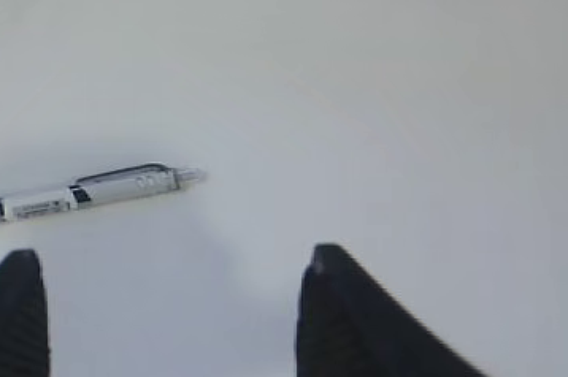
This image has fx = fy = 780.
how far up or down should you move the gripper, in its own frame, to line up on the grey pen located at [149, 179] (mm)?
Shift 112 millimeters down.
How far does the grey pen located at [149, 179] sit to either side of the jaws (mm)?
Approximately 5 millimeters to the left.
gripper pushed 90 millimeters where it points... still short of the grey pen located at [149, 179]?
yes
